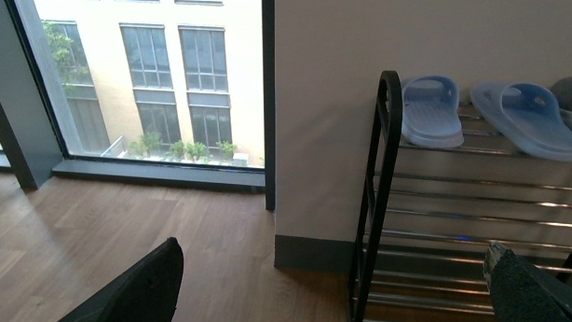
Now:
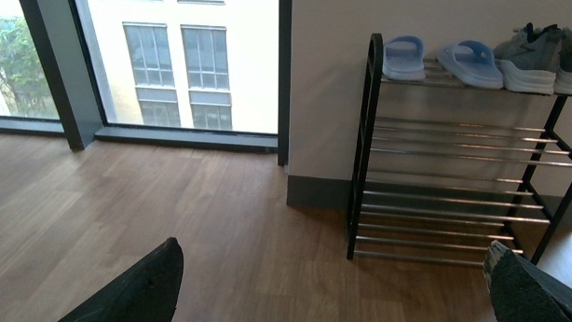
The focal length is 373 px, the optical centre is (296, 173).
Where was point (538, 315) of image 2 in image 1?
on the gripper
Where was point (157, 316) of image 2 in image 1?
on the gripper
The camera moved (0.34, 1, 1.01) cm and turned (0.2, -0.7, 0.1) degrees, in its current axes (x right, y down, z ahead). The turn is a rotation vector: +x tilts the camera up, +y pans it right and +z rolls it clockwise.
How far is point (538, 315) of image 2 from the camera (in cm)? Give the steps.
Same point in image 1: it moves with the camera, so can't triangulate
Depth by eye ≈ 7.8 cm
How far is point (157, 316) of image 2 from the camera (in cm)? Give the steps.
Same point in image 1: it moves with the camera, so can't triangulate
Depth by eye ≈ 8.6 cm
